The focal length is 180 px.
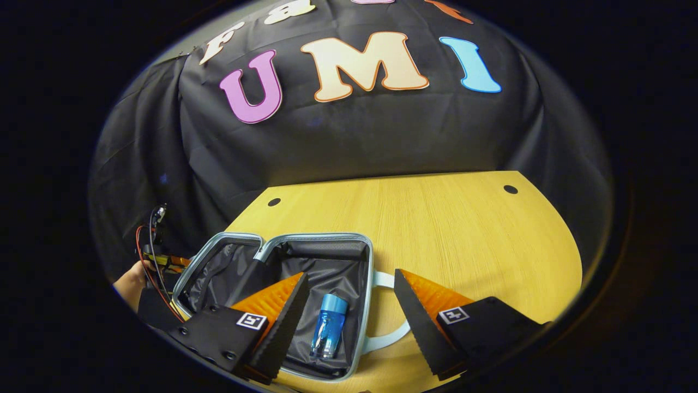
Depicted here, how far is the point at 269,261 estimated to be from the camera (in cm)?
32.6

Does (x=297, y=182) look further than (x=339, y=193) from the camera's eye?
Yes

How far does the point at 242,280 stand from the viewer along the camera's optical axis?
248mm

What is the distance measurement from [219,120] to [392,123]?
0.701 meters

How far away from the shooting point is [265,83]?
425 mm

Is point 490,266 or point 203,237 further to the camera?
point 203,237

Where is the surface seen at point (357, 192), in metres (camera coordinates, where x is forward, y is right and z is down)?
(0.587, 0.027, -0.029)

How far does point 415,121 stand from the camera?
1.601 ft

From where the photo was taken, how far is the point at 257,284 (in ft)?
0.884

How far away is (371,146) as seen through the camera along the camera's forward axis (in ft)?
1.849

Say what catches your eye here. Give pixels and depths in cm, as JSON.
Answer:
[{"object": "bottle", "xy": [329, 327], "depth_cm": 20.5}]

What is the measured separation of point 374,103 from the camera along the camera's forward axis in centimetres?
47.0

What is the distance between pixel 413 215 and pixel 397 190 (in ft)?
0.456

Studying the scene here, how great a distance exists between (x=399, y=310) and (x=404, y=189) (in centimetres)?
42.1

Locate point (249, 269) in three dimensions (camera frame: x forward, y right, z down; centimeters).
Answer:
(27.4, -19.4, 15.2)

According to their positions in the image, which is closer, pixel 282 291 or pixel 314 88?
pixel 282 291

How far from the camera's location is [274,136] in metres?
0.563

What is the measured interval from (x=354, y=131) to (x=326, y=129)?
0.095 metres
